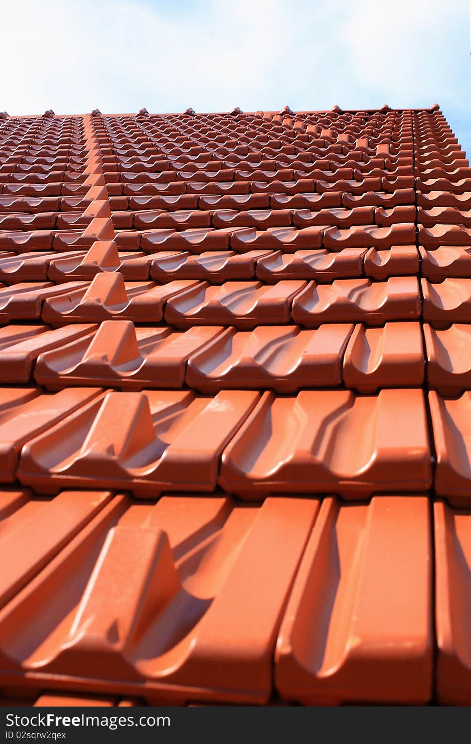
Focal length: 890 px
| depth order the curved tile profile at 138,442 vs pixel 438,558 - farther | the curved tile profile at 138,442 |
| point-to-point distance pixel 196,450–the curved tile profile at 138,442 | 8 cm |
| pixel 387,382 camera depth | 114 cm |
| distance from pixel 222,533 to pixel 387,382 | 32 cm |
